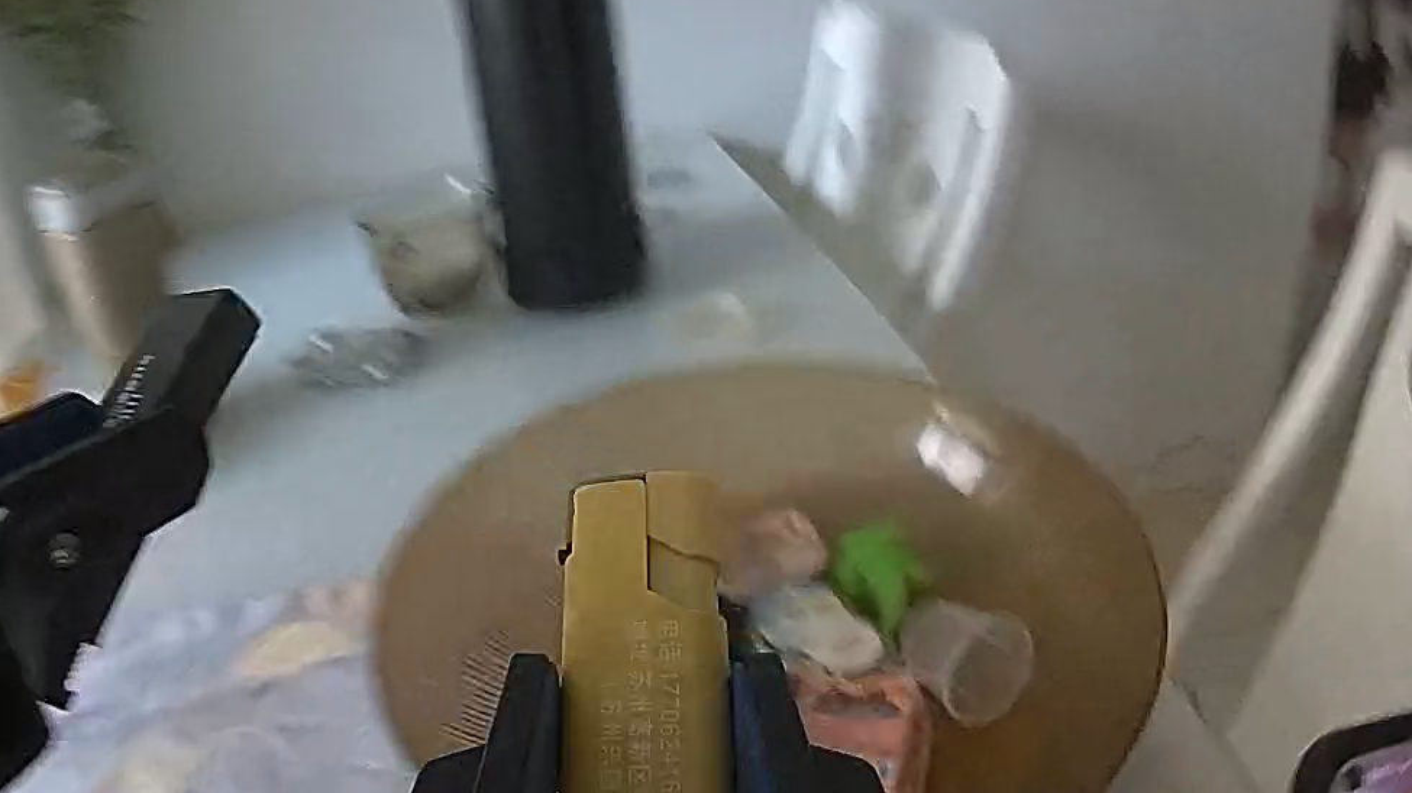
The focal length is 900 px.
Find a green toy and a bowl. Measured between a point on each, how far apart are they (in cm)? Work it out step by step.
Green toy: at (878, 565), depth: about 34.7 cm
Bowl: at (1102, 585), depth: about 28.0 cm
Offset across the image: about 6.6 cm
Depth offset = 34.7 - 28.0 = 6.7 cm
Distance = sqrt(offset across the image^2 + depth offset^2) = sqrt(6.6^2 + 6.7^2) = 9.4 cm
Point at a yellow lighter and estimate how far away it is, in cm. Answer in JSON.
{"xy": [648, 659], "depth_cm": 11.6}
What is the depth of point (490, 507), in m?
0.351
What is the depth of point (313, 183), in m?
0.981
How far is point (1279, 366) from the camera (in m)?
1.393
